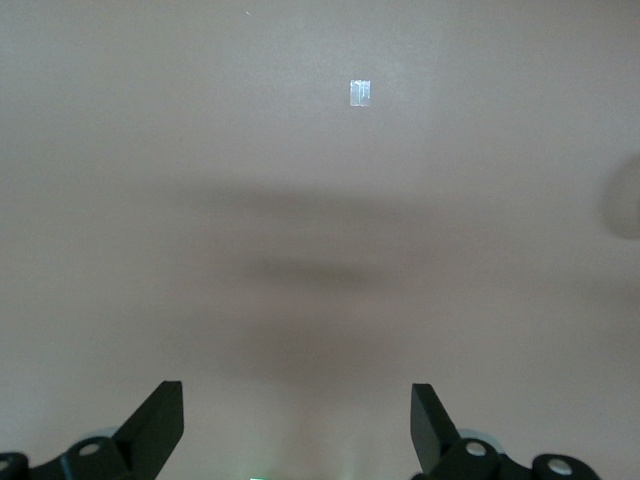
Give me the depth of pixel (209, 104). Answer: I'd say 49.1 cm.
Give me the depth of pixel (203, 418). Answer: I'd say 64.4 cm.
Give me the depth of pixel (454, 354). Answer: I'd say 59.3 cm.
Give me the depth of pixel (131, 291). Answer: I'd say 57.5 cm.
